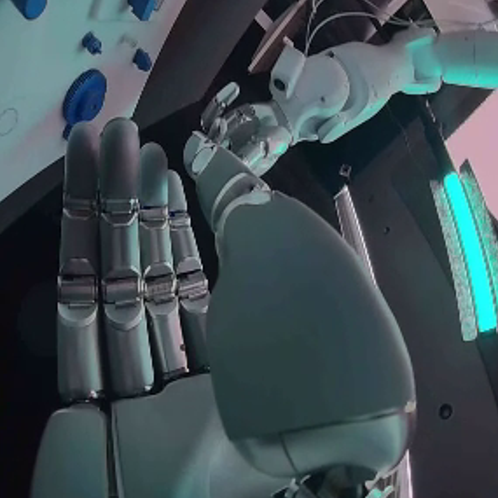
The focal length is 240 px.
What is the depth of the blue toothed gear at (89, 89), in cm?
24.0
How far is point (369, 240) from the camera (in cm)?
200.8
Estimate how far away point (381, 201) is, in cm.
203.6
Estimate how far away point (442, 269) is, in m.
1.256
